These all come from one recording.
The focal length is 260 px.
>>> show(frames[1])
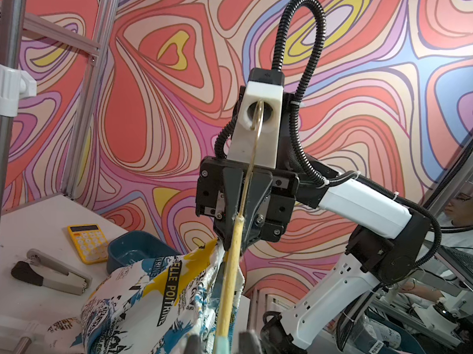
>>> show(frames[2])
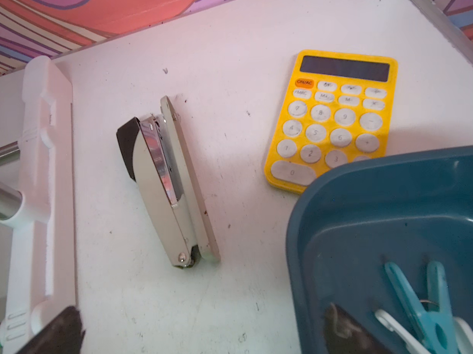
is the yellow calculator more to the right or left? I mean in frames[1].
Left.

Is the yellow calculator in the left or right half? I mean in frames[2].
Right.

